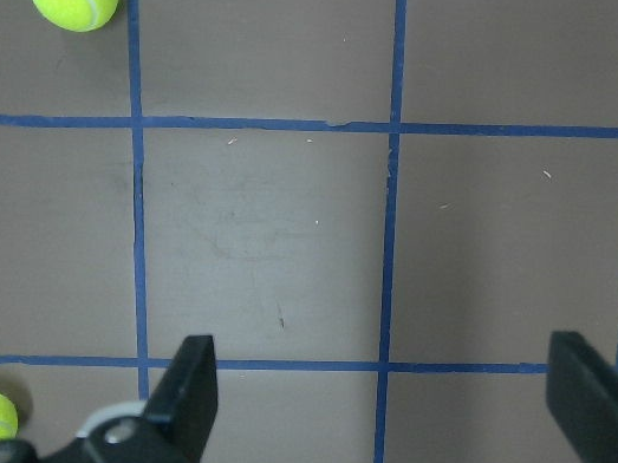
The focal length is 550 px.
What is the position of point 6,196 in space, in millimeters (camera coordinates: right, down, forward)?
(-284, -33, 536)

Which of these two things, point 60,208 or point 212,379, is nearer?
point 212,379

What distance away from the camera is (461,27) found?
488mm

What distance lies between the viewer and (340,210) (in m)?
0.53

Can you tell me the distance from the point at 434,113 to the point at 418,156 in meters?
0.04

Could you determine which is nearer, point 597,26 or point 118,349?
point 597,26

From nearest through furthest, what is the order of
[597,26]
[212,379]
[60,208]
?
[212,379]
[597,26]
[60,208]

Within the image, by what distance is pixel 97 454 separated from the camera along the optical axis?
0.317 feet

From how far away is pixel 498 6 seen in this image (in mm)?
484

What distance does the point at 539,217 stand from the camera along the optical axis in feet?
1.71

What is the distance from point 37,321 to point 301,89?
34.3 centimetres

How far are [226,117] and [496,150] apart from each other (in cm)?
25.5

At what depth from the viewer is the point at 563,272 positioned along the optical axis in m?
0.53

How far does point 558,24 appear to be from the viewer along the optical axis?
1.590 ft

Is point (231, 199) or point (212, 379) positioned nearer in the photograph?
point (212, 379)

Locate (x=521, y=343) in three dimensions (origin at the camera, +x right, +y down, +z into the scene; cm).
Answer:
(21.3, 11.2, 54.7)

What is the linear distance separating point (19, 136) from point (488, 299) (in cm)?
47.1

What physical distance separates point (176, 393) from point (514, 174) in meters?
0.46

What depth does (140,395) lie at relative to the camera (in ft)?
1.88

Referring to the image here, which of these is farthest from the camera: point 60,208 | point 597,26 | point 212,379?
point 60,208

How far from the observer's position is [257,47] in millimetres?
500

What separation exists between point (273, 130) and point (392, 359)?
0.25m

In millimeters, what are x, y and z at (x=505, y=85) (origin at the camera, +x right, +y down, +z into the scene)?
(181, -135, 497)
